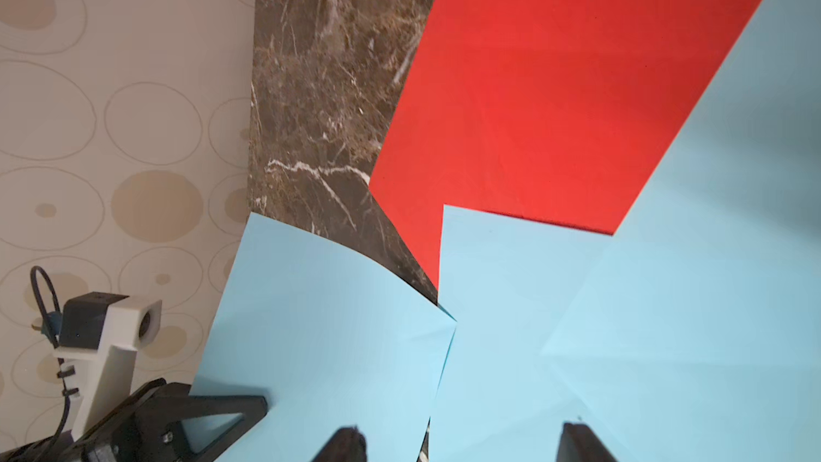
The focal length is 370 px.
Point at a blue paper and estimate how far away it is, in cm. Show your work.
Pixel: (327, 339)
Edge pixels: (211, 330), (431, 405)
Size in pixels = √((431 − 211)² + (405 − 330)²) = 232 px
Actual size ≈ 16.7 cm
Distance = focal length × actual size ÷ size in pixels = 370 × 16.7 ÷ 232 = 26.6 cm
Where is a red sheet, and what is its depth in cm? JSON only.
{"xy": [578, 41], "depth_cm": 17.8}
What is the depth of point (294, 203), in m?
0.430
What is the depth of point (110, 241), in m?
0.514
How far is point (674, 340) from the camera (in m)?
0.158
